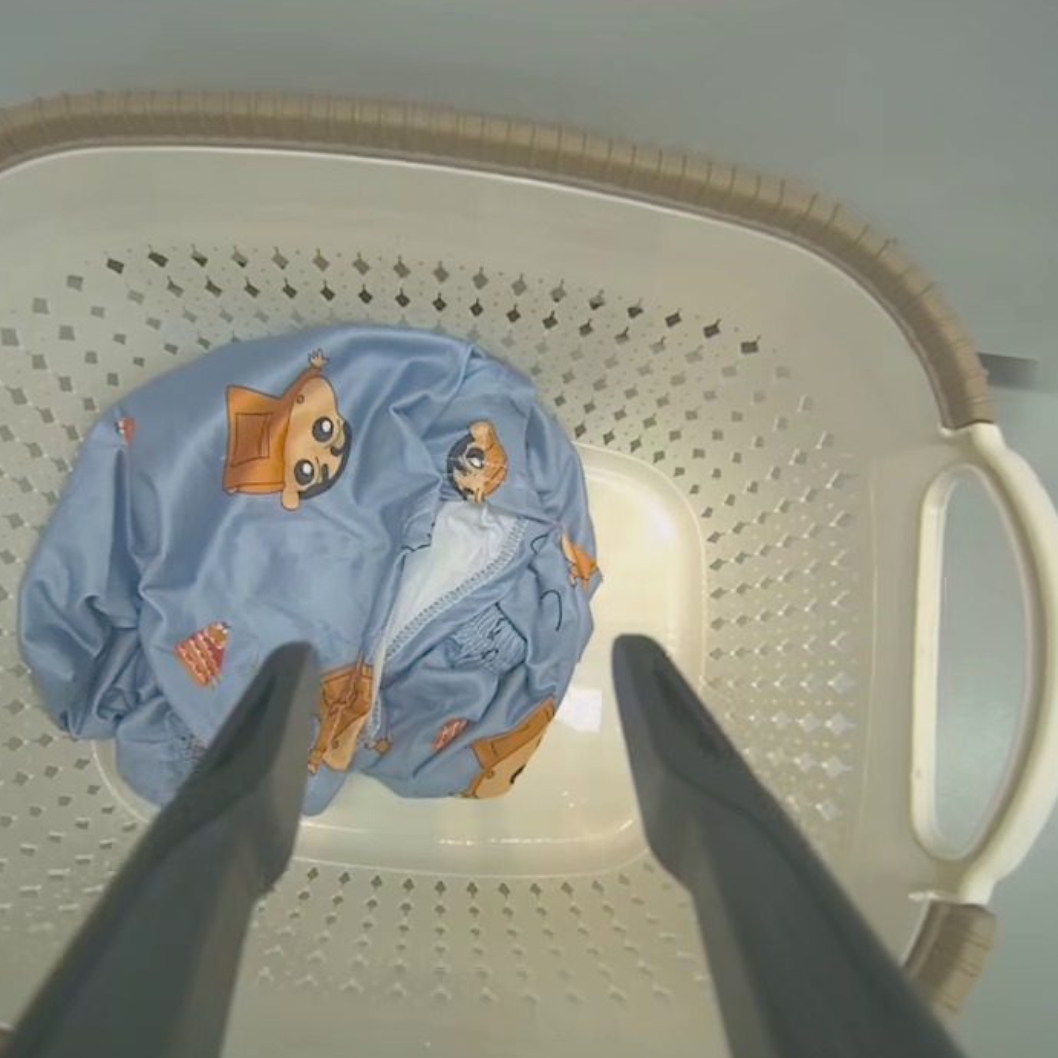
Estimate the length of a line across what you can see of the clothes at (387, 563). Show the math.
Real size ≈ 20.6 cm
Edge pixels: (17, 601), (596, 542)
Size in pixels = √((596 − 17)² + (601 − 542)²) = 582 px
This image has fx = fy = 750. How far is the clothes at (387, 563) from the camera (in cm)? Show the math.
Distance from the camera = focal length × real size / size in pixels = 750 × 20.6 / 582 = 26.5 cm
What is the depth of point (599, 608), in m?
0.307
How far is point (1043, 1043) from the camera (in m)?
0.359
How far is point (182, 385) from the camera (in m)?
0.250
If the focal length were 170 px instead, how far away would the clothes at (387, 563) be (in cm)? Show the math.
Distance from the camera = focal length × real size / size in pixels = 170 × 20.6 / 582 = 6.0 cm
